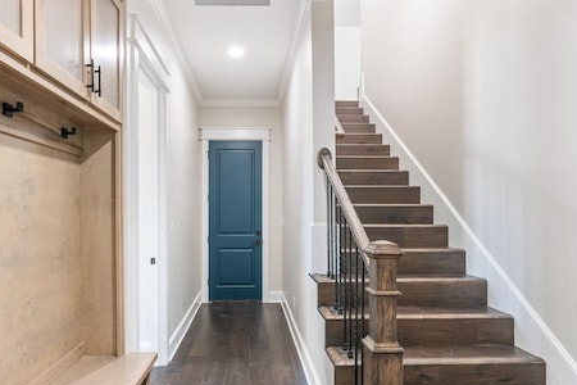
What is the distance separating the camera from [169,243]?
11.5 ft

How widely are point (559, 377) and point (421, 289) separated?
85cm

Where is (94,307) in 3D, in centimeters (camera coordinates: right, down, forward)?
(-96, 57, 190)

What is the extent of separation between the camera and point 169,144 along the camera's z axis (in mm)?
3586

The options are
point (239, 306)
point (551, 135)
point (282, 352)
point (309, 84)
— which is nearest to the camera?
point (551, 135)

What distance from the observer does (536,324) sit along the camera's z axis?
2.39 m

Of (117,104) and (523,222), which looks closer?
(117,104)

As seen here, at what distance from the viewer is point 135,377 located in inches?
66.5

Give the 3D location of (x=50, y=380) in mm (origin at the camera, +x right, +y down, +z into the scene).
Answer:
(-988, 780, 1563)

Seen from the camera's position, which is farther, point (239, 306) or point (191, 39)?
point (239, 306)

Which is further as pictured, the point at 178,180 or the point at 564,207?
the point at 178,180

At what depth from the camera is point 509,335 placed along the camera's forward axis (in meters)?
2.55

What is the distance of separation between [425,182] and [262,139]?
2.64 metres

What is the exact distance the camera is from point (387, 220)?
3.53 m

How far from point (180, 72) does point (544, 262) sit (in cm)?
351

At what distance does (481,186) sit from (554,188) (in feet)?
2.33

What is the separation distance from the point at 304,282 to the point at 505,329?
56.3 inches

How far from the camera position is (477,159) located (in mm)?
3070

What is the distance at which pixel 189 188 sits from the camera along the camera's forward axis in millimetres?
4827

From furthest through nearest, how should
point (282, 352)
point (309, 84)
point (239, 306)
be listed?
point (239, 306), point (282, 352), point (309, 84)

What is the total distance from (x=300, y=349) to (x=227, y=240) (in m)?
2.43

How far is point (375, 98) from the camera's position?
505cm

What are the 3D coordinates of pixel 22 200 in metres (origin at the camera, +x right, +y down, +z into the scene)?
(-0.98, 0.03, 1.42)
